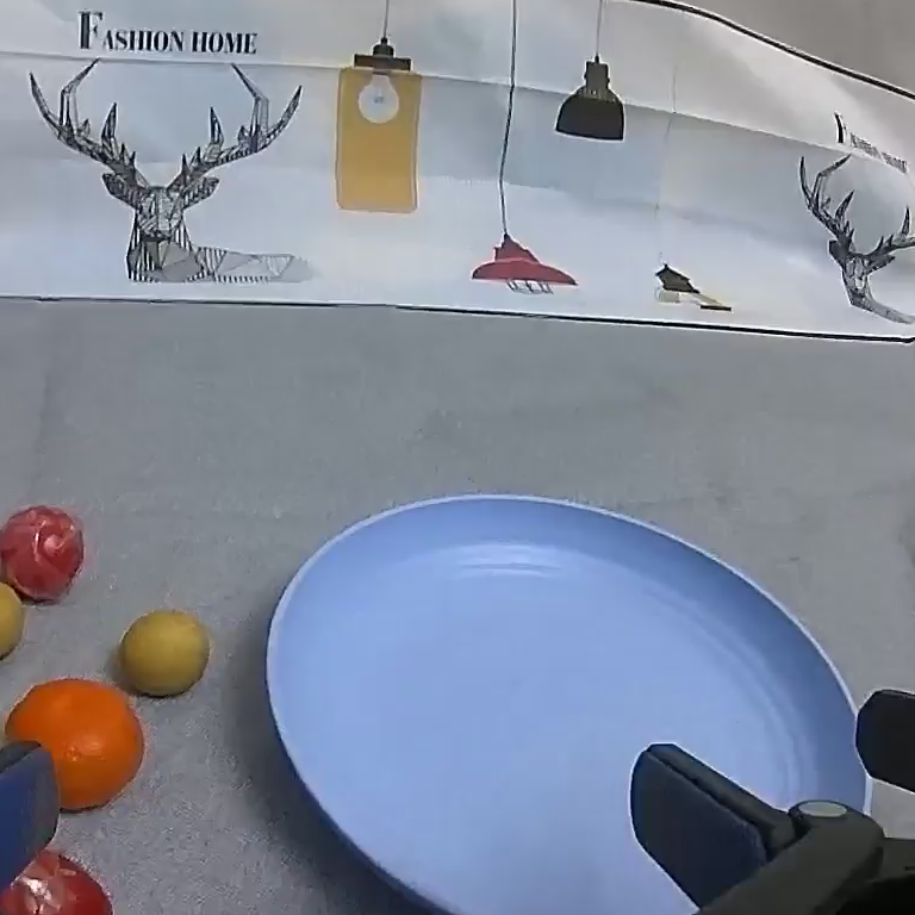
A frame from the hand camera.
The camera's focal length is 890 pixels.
<question>the yellow fruit located at (168, 647), width
A rough figure will do. Tell me briefly.</question>
<answer>3 centimetres wide.</answer>
<question>Camera-wise, the orange fruit located at (81, 722) or the yellow fruit located at (168, 647), which is closer? Tell me briefly.</question>
<answer>The orange fruit.</answer>
<question>please estimate depth for the blue plate located at (472, 668)
A rough figure will do. Tell me briefly.</question>
<answer>Maybe 30 centimetres.</answer>
